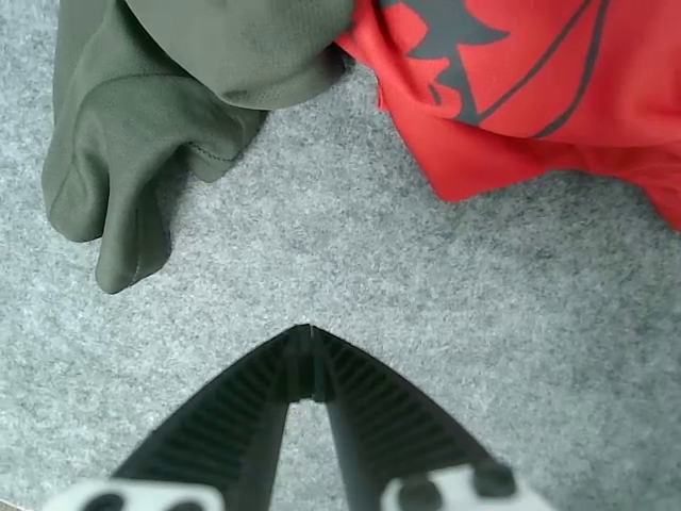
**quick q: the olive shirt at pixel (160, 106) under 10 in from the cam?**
yes

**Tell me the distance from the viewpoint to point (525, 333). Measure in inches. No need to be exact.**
9 in, roughly.

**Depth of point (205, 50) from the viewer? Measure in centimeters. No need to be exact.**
I'd say 16 cm.

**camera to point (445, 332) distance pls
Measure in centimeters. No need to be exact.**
23 cm.

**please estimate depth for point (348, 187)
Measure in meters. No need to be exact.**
I'd say 0.22 m.

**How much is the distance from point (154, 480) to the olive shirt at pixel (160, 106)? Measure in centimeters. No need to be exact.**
Straight line: 14 cm.

